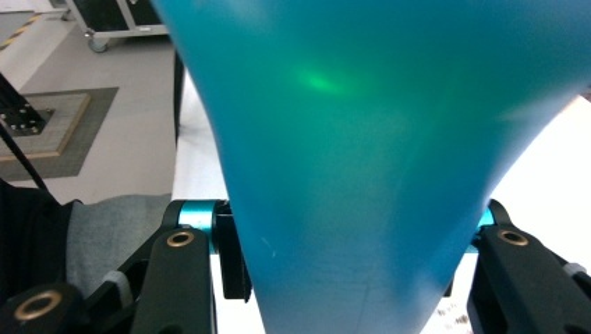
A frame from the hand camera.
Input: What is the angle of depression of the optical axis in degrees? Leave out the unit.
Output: 49
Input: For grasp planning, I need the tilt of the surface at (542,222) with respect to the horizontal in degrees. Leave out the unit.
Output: 0
